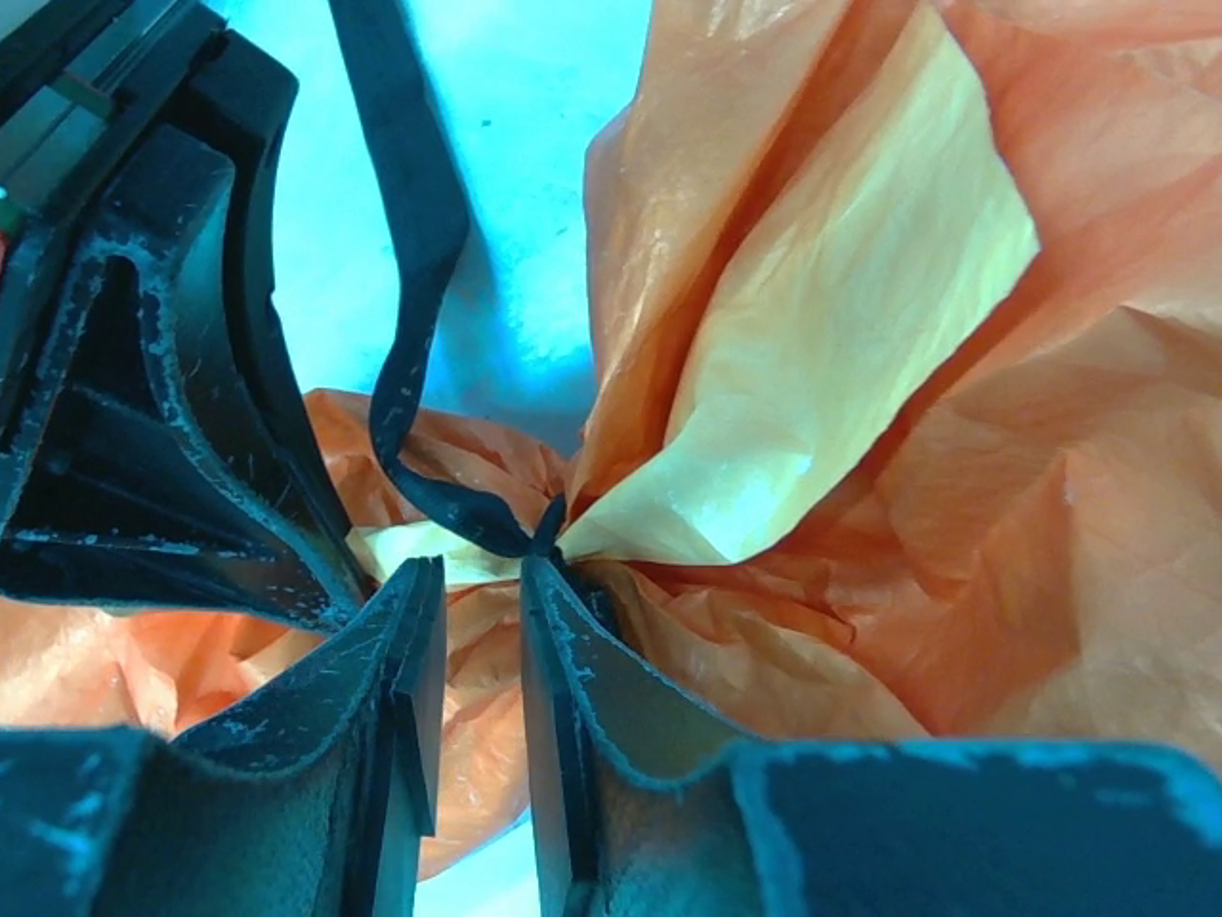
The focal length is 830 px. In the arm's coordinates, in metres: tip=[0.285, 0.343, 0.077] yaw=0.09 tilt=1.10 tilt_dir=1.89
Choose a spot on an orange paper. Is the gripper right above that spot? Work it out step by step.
Orange paper: at (1035, 581)
Where the gripper would land: (509, 580)
Offset right in the picture: about 0.090 m
Offset up in the picture: about -0.001 m
Picture right, in the arm's axes = (cos(yaw), sin(yaw)) = (cos(0.09), sin(0.09)) = (0.996, 0.090)
Picture up, in the arm's axes = (-sin(yaw), cos(yaw)) = (-0.090, 0.996)
Move = offset right * picture right + offset up * picture up = 0.090 * (0.996, 0.090) + (-0.001) * (-0.090, 0.996) = (0.090, 0.007) m
New position = tip + move = (0.285, 0.343) + (0.090, 0.007) = (0.375, 0.350) m
Length of the move = sqrt(0.090^2 + 0.007^2) = 0.090 m
Lined up (within 0.02 m)? 0.090 >= 0.02, so no
